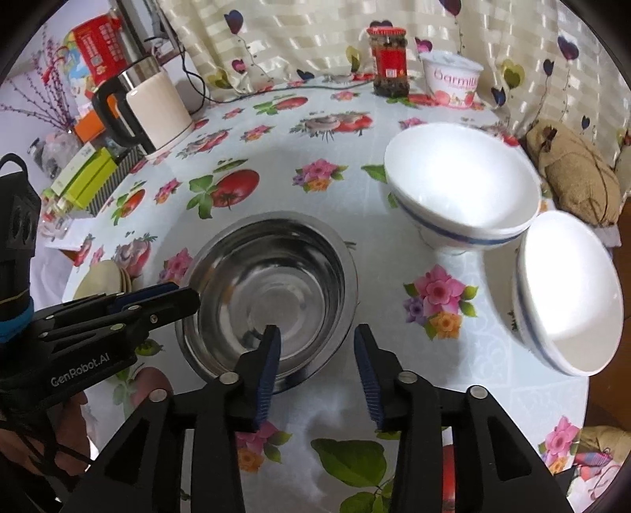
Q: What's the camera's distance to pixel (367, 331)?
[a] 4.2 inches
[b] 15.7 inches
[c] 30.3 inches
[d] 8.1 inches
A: a
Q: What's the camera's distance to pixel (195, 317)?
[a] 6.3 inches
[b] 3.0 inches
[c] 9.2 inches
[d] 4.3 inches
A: a
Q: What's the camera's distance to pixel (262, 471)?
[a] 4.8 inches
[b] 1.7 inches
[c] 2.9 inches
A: a
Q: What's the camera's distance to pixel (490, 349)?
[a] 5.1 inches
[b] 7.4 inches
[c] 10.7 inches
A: a
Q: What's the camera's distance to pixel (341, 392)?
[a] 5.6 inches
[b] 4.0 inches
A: a
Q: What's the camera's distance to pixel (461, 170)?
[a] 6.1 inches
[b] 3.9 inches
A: a
